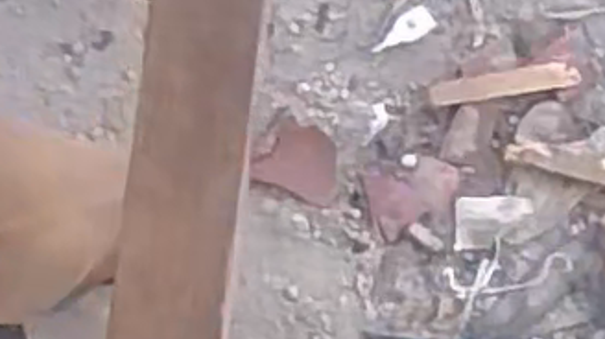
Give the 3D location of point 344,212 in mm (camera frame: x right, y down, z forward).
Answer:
(51, 54, 1464)

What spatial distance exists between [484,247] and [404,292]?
112mm

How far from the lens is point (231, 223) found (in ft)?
1.943

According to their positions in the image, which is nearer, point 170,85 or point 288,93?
point 170,85

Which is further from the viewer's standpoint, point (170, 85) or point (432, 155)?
point (432, 155)

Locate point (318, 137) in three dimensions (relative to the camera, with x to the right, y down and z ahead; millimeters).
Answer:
(20, -40, 1482)

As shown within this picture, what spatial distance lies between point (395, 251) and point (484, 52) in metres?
0.280

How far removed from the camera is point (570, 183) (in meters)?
1.455

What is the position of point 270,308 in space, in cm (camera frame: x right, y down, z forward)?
(-3.9, 16.9, 143.3)

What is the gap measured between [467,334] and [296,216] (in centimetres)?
25.3

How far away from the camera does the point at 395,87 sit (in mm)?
1494

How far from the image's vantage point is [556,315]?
4.692ft

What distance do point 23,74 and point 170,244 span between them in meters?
0.971

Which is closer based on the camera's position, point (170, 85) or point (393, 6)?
point (170, 85)

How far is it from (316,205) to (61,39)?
390 millimetres

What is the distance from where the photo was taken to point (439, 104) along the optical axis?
1.486 meters

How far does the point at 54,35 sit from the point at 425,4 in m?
0.476

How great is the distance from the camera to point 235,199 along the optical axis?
595 mm

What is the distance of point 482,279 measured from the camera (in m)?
1.436

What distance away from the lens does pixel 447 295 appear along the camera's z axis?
1.436 meters

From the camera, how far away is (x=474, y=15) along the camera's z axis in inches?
59.65
